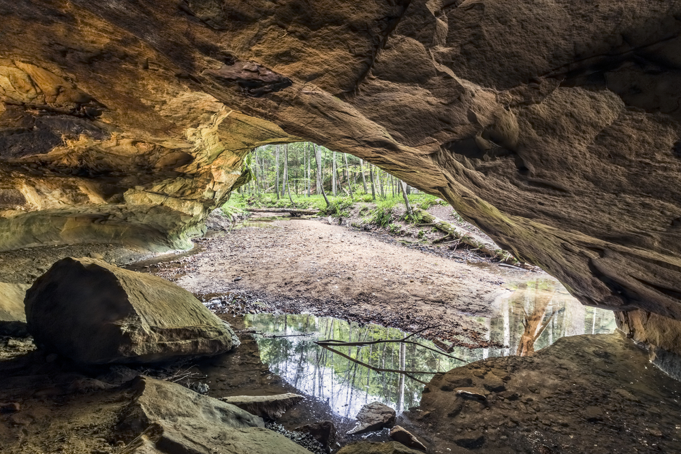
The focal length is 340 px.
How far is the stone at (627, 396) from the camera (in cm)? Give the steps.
Edges: (616, 388), (639, 402)
Actual size ≈ 35.3 cm
Apparent size = sqrt((639 - 616)^2 + (402 - 388)^2) = 27 px
Depth = focal length * actual size / apparent size = 340 * 35.3 / 27 = 444.5 cm
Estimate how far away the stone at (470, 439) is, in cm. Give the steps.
Edges: (453, 440), (484, 438)
Actual size ≈ 33.5 cm
Apparent size = sqrt((484 - 453)^2 + (440 - 438)^2) = 31 px
Depth = focal length * actual size / apparent size = 340 * 33.5 / 31 = 367.4 cm
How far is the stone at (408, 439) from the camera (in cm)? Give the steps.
Edges: (390, 430), (426, 449)
Actual size ≈ 43.4 cm
Apparent size = sqrt((426 - 390)^2 + (449 - 430)^2) = 41 px
Depth = focal length * actual size / apparent size = 340 * 43.4 / 41 = 359.9 cm
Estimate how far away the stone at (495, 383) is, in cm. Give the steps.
Edges: (483, 383), (504, 383)
Actual size ≈ 29.7 cm
Apparent size = 504 - 483 = 21 px
Depth = focal length * actual size / apparent size = 340 * 29.7 / 21 = 480.9 cm
